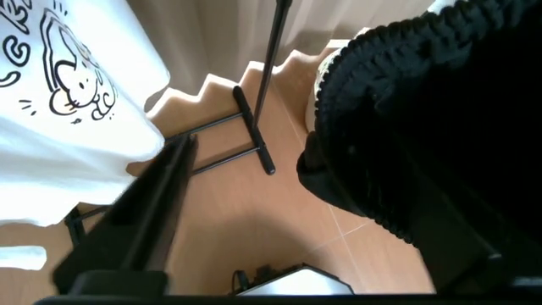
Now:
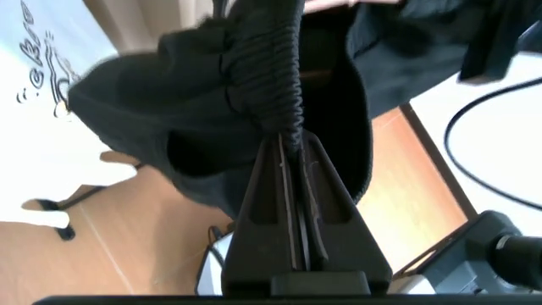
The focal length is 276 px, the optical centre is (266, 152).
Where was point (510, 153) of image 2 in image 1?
out of view
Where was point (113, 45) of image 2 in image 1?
[156, 43]
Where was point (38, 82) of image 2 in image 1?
[19, 57]
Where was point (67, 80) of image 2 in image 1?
[73, 64]
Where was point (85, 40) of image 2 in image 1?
[118, 26]
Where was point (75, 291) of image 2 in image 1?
out of view
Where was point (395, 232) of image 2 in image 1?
out of view
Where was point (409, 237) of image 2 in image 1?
out of view
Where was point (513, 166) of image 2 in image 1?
out of view
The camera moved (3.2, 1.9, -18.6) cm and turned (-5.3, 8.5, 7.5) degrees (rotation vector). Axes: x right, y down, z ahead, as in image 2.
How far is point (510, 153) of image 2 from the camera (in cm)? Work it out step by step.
Match in image 1: out of view, so can't triangulate
Depth ≈ 115.3 cm
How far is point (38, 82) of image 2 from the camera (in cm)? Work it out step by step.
Match in image 1: (19, 57)
Lens distortion: small
Without the rotation = (19, 57) rotated by (5.3, -8.5, -7.5) degrees = (-94, 52)
Shift in x = -94 - 38 = -132 px
Pixels from centre = -94 - 266 = -360 px
Depth = (focal length × move right - pixels from centre × move ahead) / shift = (276 × 3.2 - (-360) × (-18.6)) / (-132) = (883.2 - 6696) / (-132) = -5812.8 / (-132) = 44.0 cm
